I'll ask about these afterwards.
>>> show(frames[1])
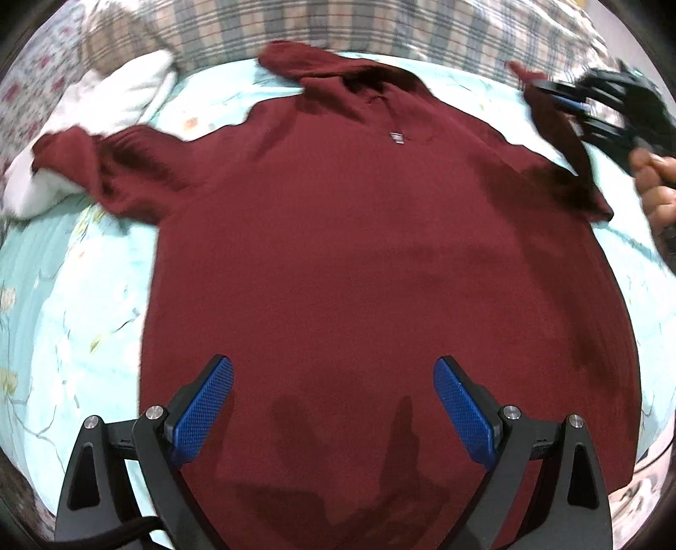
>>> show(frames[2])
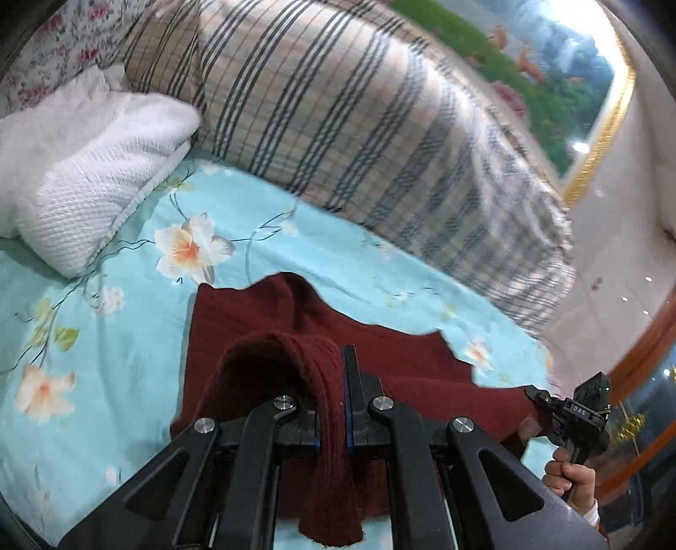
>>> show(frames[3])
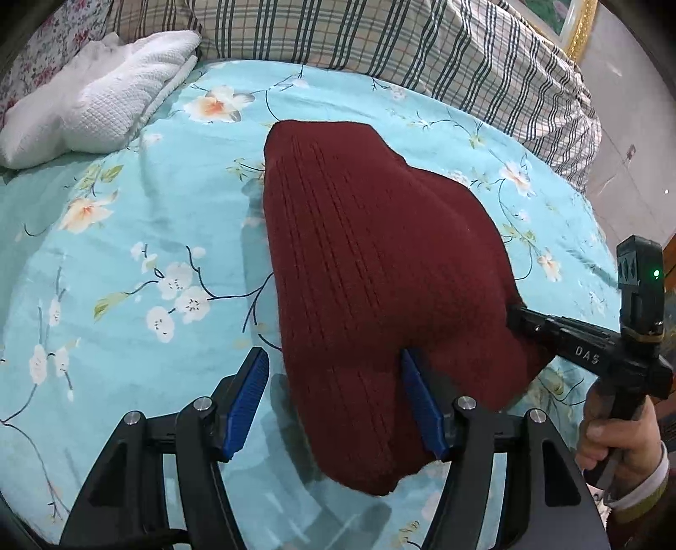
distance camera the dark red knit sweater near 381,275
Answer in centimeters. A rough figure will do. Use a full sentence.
The depth of the dark red knit sweater near 381,275 is 12 cm.
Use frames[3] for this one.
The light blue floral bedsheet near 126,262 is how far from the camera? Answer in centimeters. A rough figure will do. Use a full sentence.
Measured from the camera, the light blue floral bedsheet near 126,262 is 15 cm away.
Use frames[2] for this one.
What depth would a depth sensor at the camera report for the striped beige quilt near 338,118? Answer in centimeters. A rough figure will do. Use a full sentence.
Measured from the camera, the striped beige quilt near 338,118 is 33 cm away.
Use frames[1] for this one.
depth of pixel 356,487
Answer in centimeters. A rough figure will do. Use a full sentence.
Measured from the camera, pixel 356,487 is 11 cm away.
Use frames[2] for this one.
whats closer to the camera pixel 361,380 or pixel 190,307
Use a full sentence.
For pixel 361,380 versus pixel 190,307, closer to the camera is pixel 361,380.
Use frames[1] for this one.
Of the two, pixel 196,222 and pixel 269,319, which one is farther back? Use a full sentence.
Measured from the camera, the farther of pixel 196,222 and pixel 269,319 is pixel 196,222.
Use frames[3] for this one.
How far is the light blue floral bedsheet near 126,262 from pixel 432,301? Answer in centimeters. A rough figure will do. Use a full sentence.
Pixel 432,301 lies at a distance from the light blue floral bedsheet near 126,262 of about 20 cm.
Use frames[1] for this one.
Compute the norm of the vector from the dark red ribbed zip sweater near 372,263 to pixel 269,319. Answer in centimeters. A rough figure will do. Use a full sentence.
In the real scene, the dark red ribbed zip sweater near 372,263 and pixel 269,319 are separated by 8 cm, point to point.
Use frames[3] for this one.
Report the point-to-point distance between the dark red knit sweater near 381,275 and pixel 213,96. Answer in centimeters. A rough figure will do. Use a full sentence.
The real-world distance between the dark red knit sweater near 381,275 and pixel 213,96 is approximately 38 cm.
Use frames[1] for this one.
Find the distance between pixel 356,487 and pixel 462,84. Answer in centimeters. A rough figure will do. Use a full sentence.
In the real scene, pixel 356,487 and pixel 462,84 are separated by 59 cm, point to point.
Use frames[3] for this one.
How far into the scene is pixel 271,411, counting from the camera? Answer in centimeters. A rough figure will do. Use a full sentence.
The camera is separated from pixel 271,411 by 13 cm.
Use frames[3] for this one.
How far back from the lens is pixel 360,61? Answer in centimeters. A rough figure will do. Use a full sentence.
From where the picture was taken, pixel 360,61 is about 37 cm away.
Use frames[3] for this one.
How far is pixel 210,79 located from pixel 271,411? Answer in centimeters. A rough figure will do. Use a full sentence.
The direct distance between pixel 210,79 and pixel 271,411 works out to 48 cm.
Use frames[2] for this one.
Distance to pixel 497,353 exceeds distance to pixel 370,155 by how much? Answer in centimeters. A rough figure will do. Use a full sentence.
Pixel 497,353 sits deeper in the scene than pixel 370,155, by 18 cm.
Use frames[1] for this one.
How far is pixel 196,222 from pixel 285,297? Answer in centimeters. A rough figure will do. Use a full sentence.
Taking depth into account, pixel 196,222 and pixel 285,297 are 11 cm apart.
